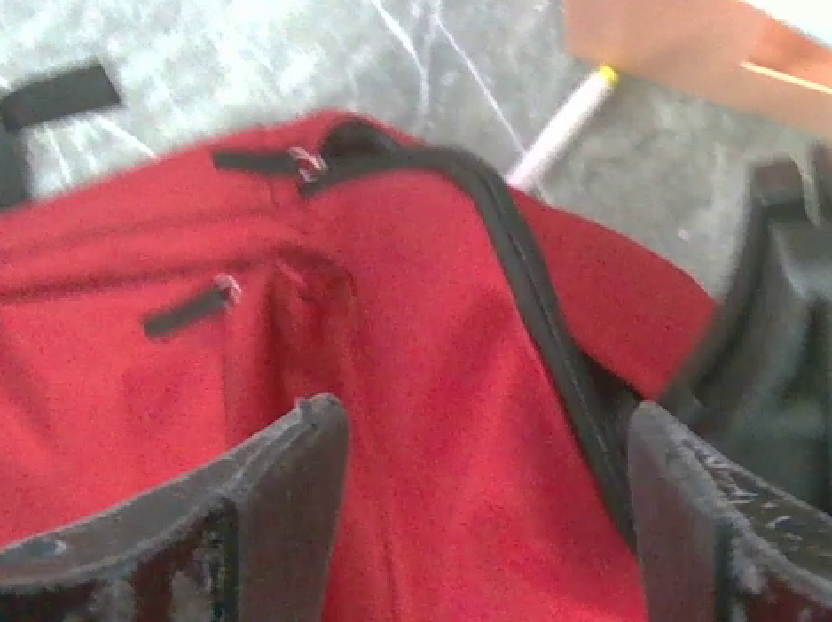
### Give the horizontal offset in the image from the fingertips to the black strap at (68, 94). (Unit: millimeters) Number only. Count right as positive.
-226

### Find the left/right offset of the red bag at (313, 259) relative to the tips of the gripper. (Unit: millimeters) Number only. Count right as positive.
-81

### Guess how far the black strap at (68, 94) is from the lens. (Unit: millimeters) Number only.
387

